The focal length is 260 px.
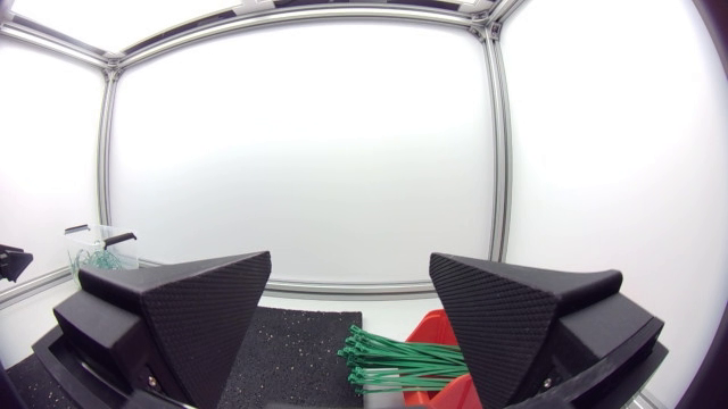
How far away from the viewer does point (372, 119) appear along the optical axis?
2.078 ft

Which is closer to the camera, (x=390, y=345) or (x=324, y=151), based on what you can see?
(x=390, y=345)

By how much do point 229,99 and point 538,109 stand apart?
0.788 m

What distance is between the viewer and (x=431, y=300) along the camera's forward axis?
23.54 inches

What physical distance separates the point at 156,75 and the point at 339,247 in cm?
85.0

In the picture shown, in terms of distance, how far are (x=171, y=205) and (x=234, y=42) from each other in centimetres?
53.7

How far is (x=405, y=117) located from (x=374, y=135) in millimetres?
93

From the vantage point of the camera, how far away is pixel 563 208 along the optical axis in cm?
38.1

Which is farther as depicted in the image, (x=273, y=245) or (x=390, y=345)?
(x=273, y=245)

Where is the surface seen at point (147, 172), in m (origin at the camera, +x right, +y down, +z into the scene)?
(-0.687, -0.065, 0.661)

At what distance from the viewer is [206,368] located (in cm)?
5.2

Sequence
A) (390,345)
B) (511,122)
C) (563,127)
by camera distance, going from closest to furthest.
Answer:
(390,345), (563,127), (511,122)

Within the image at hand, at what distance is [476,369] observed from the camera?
0.204 ft

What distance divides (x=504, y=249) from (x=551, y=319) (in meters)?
0.686

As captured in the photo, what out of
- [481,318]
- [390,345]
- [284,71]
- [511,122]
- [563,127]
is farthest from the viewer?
[284,71]

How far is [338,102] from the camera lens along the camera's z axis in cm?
63.2

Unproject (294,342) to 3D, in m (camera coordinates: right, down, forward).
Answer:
(-0.109, 0.278, 0.410)

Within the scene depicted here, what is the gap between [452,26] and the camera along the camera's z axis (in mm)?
603

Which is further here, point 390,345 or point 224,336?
point 390,345

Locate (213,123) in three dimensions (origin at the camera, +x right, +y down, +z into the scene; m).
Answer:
(-0.400, -0.196, 0.644)

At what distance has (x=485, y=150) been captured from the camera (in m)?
0.630

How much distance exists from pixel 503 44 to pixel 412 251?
24.71 inches

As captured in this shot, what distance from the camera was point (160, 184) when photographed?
66.2cm
